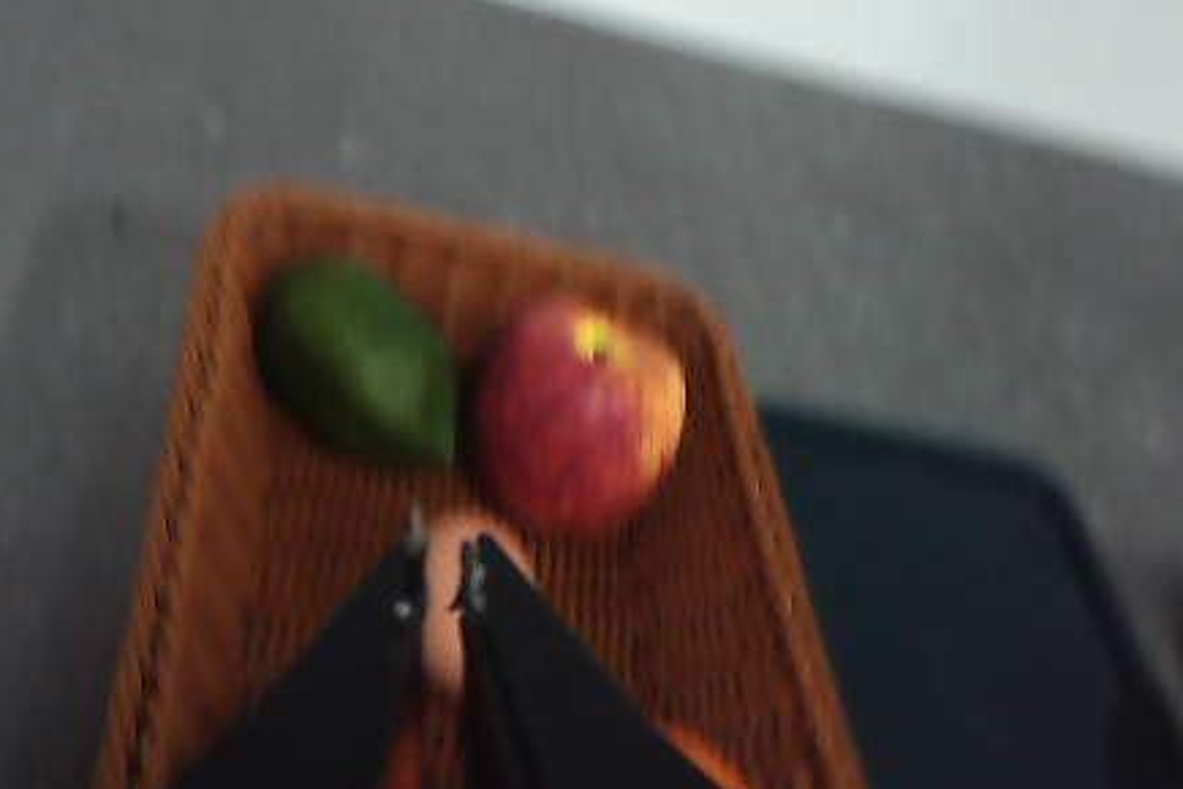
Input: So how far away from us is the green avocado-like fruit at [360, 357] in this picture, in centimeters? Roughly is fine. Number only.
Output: 40
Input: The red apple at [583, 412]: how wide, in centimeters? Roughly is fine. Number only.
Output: 7
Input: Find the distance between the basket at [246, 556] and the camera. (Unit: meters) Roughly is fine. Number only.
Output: 0.38
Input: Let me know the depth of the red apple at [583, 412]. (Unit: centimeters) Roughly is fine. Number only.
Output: 39
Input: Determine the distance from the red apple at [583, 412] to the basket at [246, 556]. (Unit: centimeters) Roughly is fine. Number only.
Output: 11
